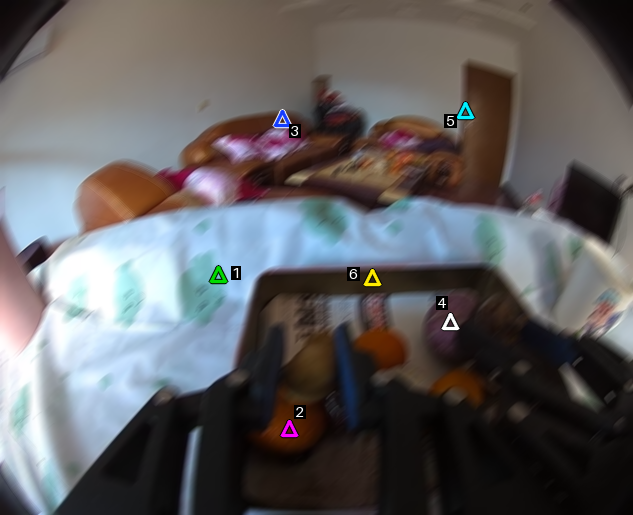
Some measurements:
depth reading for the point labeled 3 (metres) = 2.85
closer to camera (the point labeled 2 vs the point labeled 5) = point labeled 2
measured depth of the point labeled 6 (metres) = 0.18
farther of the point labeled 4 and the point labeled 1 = point labeled 1
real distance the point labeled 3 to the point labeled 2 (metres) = 3.53
